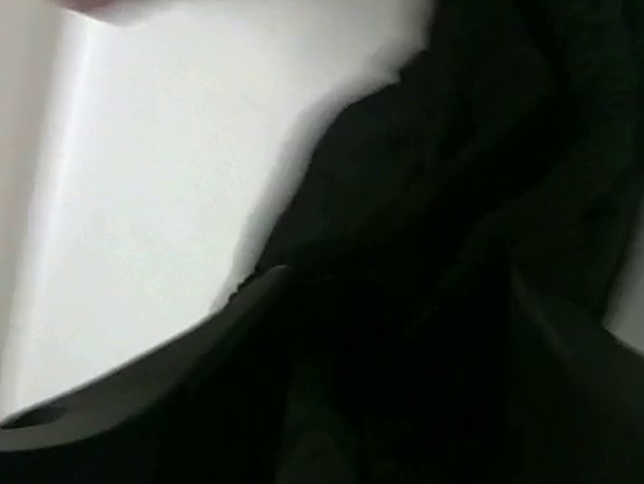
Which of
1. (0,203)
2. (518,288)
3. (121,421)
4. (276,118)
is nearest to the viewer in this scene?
(121,421)

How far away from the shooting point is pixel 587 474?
0.232 feet

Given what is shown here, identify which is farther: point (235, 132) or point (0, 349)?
point (0, 349)

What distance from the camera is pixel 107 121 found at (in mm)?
582

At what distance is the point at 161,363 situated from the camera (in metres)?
0.098

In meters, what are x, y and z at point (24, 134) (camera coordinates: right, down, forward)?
(-0.273, -0.101, 0.694)

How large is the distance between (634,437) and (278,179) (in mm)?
355

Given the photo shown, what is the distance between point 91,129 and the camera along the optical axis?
0.611 metres

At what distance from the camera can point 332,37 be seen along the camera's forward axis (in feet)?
1.152

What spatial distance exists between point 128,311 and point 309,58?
0.318 m

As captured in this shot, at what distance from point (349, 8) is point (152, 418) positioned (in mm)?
293

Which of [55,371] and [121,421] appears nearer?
[121,421]

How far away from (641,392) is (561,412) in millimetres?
10

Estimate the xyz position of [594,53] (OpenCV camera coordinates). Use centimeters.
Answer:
(7.1, -4.9, 17.5)

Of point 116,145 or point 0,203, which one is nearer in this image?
point 116,145

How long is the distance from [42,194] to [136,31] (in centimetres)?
27.3

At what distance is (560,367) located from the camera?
0.285 feet

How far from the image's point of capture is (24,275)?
0.814 m

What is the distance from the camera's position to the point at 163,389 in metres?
0.088

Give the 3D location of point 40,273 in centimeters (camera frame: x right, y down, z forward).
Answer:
(-28.4, 3.0, 77.4)

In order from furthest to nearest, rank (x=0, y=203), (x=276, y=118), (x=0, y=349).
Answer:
(x=0, y=349) > (x=0, y=203) > (x=276, y=118)

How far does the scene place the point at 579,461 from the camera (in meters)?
0.074
